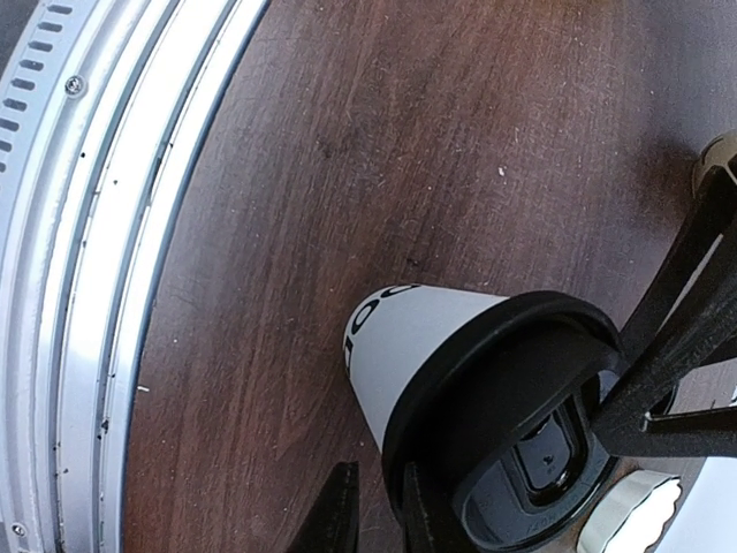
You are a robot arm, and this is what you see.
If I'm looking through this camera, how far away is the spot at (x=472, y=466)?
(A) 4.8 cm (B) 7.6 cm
(B)
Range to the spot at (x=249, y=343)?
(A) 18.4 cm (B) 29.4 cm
(A)
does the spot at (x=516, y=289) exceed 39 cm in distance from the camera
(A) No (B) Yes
(A)
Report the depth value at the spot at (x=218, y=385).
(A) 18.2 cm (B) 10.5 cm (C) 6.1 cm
(A)
